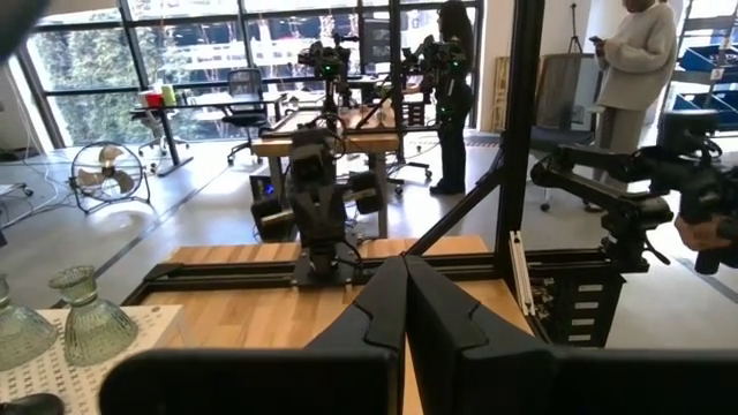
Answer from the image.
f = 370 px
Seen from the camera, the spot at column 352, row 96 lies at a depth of 2.92 m.
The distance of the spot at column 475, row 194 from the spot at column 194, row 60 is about 4.99 m.
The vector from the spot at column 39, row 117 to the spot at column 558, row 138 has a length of 6.31 m.
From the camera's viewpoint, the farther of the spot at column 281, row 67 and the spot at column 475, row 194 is the spot at column 281, row 67.
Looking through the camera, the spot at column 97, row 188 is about 3.83 m away.
